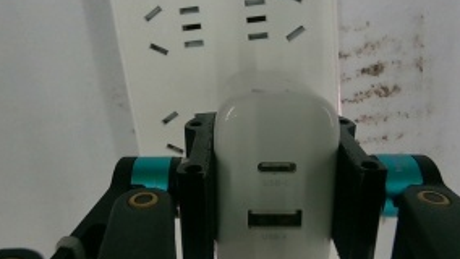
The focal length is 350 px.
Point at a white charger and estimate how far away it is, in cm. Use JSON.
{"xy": [276, 130], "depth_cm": 8.5}
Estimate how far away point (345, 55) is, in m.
0.163
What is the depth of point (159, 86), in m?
0.144
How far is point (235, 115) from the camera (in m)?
0.084
